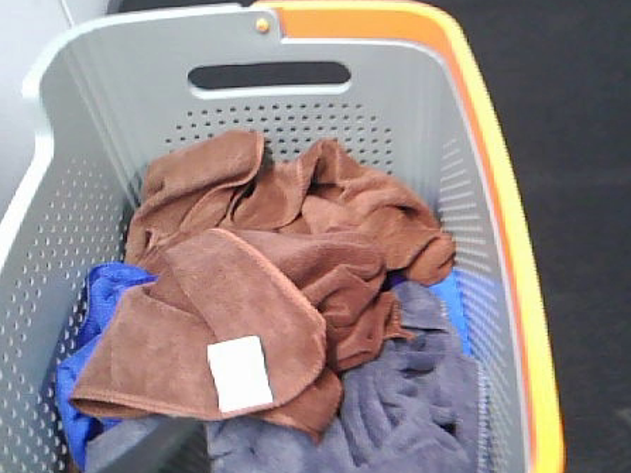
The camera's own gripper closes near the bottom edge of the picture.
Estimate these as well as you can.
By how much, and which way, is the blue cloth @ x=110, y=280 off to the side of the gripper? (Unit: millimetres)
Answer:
left 187
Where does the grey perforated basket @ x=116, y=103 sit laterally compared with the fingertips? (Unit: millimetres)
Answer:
left 195
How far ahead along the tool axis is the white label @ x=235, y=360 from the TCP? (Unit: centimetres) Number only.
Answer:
22.0
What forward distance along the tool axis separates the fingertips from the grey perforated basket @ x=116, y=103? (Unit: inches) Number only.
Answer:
15.9
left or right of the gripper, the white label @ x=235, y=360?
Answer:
left
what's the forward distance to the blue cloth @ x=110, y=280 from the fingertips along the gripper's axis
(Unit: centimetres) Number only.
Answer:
33.0
